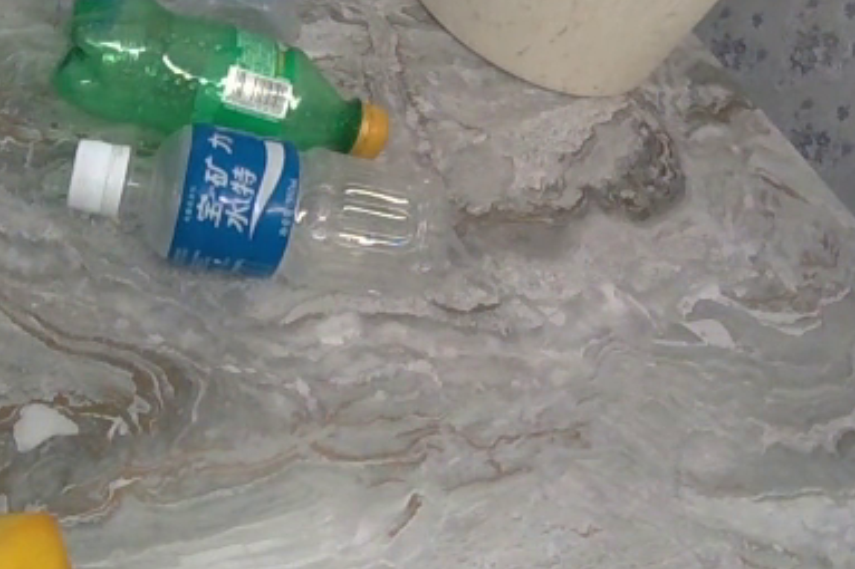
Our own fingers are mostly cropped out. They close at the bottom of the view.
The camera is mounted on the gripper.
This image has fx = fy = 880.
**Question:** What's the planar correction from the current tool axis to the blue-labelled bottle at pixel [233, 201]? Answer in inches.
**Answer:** Move the gripper 4.3 inches left and 2.8 inches down.

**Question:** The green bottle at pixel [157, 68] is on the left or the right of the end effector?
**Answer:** Left!

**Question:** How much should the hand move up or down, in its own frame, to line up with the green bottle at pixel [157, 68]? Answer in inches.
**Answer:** The TCP, moving up or down in the gripper's own frame to center on the green bottle at pixel [157, 68], needs to go 1.2 inches down.

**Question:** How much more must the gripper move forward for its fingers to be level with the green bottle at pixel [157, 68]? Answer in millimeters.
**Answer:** 314 millimeters more.

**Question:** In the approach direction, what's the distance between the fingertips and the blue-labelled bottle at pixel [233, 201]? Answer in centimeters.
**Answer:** Roughly 25.9 centimeters ahead of the tips.

